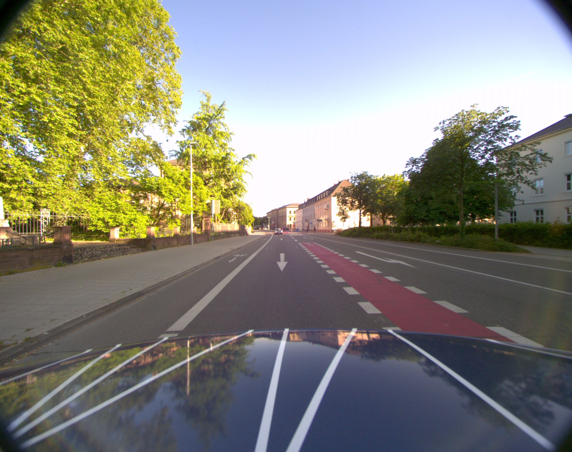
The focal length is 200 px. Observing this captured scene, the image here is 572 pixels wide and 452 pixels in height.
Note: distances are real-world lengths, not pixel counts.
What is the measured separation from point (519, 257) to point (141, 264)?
740 inches

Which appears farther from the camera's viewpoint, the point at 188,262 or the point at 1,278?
the point at 188,262

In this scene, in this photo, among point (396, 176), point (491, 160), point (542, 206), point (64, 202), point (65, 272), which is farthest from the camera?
point (396, 176)

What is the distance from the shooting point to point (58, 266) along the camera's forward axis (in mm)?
7296

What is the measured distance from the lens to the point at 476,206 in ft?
79.1

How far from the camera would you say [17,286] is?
5.43m

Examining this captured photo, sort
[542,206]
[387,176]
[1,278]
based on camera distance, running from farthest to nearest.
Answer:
1. [387,176]
2. [542,206]
3. [1,278]

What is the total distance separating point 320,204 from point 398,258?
63966 millimetres

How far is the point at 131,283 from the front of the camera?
19.4ft

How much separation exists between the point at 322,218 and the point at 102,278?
6670cm

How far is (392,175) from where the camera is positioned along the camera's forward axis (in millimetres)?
44201

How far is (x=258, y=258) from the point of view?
10.7m

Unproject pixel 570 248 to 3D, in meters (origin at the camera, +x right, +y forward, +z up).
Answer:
(18.36, 13.00, -1.32)

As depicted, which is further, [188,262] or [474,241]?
[474,241]

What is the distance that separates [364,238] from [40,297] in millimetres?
29350

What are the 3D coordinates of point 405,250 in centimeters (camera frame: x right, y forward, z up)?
(786, 1333, -150)

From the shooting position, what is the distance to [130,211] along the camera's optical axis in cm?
1471

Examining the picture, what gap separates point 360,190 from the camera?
1229 inches

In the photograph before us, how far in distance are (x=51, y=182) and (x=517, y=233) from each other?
40.7m

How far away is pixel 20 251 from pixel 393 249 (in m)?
18.8

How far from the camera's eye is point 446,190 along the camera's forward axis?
1652 cm

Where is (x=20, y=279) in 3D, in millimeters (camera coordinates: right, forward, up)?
(-8076, 6077, -1554)

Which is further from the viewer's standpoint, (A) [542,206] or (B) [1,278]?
(A) [542,206]
